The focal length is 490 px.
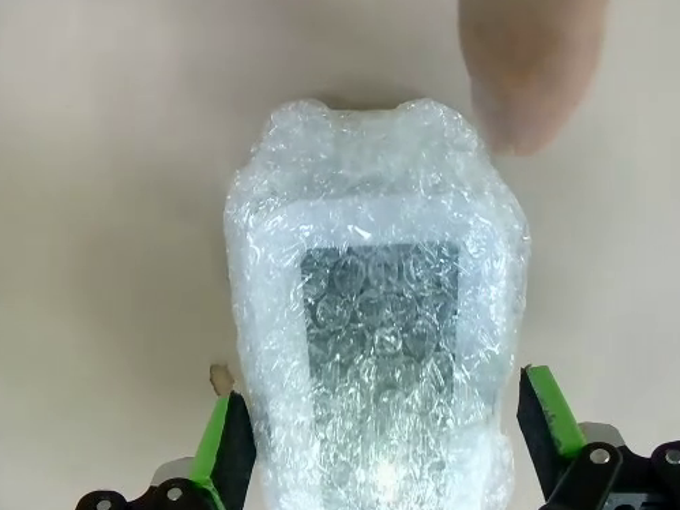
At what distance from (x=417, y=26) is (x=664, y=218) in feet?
0.421

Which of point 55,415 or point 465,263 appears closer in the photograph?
point 465,263

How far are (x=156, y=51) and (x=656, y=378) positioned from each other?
0.842 ft

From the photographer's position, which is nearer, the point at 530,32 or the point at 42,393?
the point at 530,32

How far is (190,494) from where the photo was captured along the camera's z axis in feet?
0.302

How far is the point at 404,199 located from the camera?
11.6 cm

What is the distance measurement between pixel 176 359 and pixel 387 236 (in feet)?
0.363

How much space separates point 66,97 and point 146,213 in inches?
2.08

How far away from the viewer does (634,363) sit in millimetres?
196

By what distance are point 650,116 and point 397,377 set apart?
141mm

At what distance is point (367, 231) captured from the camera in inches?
4.68

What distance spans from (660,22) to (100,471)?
31.7 centimetres

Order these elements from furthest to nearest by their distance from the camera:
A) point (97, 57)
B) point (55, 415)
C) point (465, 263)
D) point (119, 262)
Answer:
point (55, 415), point (119, 262), point (97, 57), point (465, 263)

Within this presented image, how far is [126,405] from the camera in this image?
0.629 feet

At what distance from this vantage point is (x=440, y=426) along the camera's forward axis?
0.138m

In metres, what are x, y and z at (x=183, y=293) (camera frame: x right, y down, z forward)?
(-0.058, 0.014, 0.177)

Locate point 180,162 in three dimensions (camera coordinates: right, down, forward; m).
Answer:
(-0.055, -0.032, 0.162)

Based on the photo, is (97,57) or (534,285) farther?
(534,285)

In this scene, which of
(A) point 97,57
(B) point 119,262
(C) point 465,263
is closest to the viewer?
(C) point 465,263

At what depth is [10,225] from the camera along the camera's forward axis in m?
0.165

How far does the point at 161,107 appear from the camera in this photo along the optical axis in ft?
0.511

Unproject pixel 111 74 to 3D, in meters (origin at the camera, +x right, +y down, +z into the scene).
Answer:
(-0.080, -0.062, 0.151)

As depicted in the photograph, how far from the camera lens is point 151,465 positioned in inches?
7.96
